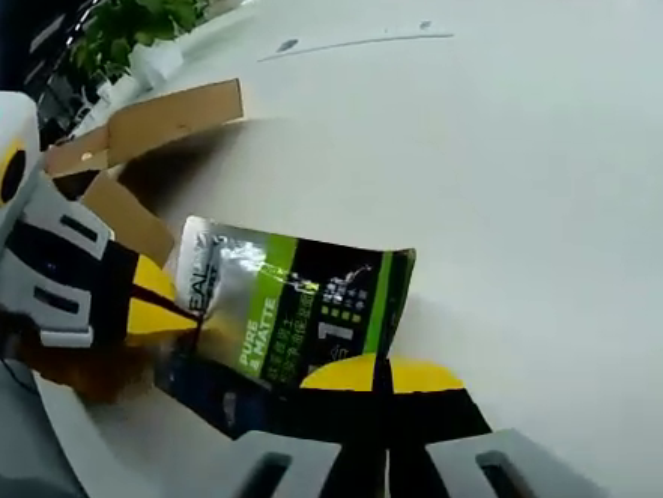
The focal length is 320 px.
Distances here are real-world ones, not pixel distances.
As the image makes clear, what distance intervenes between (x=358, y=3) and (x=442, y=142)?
0.432 meters

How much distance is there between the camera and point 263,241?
0.165 m

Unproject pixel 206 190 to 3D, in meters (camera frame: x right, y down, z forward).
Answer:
(-0.113, -0.050, 0.266)

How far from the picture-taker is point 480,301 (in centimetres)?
13.4

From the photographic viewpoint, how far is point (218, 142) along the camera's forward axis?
1.008 ft

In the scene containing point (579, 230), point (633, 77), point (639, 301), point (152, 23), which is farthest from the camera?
point (152, 23)

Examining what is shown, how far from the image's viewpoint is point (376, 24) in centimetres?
34.5

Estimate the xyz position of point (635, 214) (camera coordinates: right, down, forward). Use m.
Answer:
(0.164, -0.014, 0.113)

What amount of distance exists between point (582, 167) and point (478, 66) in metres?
0.142

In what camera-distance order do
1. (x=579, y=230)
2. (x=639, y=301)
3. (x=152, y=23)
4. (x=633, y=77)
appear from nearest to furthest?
(x=639, y=301)
(x=579, y=230)
(x=633, y=77)
(x=152, y=23)

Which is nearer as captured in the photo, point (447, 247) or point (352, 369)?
point (352, 369)

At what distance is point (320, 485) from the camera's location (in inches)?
1.91

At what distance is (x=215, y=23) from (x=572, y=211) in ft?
4.143

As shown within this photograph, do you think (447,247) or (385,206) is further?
(385,206)

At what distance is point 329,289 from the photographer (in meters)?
0.144

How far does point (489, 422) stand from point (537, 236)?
0.308ft

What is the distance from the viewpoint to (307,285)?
0.149 meters

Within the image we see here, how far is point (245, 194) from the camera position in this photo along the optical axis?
23.9 cm

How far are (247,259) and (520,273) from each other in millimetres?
139

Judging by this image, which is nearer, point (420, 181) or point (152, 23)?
point (420, 181)

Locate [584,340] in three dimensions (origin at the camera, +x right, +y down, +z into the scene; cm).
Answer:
(10.8, 4.5, 10.3)

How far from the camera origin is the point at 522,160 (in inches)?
6.34

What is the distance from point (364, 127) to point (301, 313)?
6.01 inches
